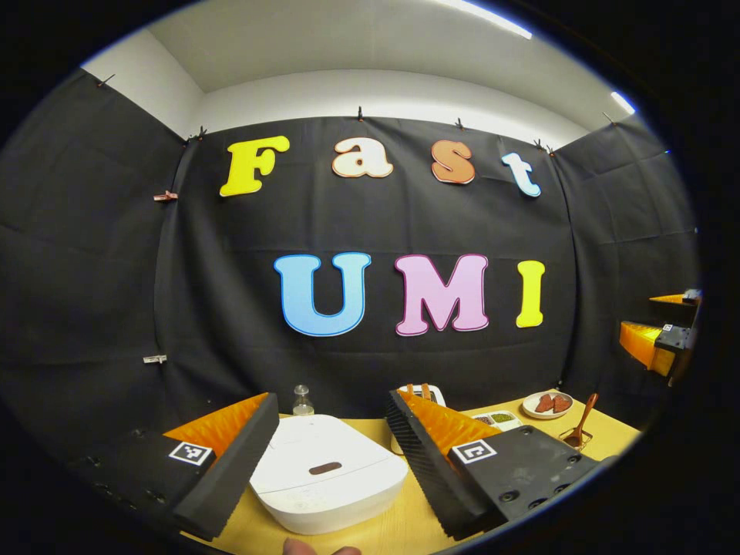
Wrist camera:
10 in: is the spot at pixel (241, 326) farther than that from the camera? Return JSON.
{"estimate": true}
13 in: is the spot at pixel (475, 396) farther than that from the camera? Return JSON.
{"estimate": true}
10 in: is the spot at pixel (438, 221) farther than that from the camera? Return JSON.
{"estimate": true}
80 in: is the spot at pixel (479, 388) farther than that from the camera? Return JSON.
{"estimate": false}
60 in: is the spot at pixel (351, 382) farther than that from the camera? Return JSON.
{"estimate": false}
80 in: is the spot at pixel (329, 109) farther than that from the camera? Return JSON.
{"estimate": false}
